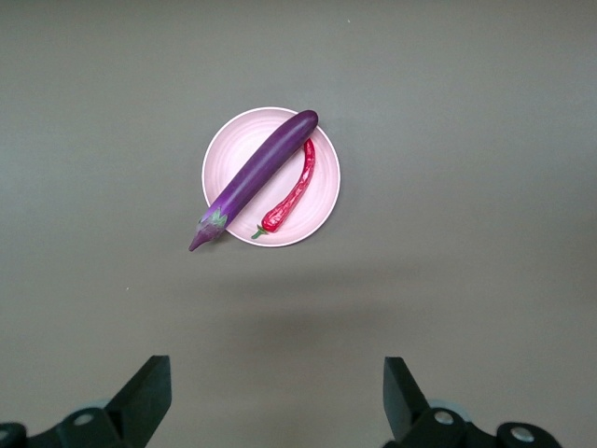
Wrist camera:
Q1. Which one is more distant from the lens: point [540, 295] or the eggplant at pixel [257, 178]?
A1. point [540, 295]

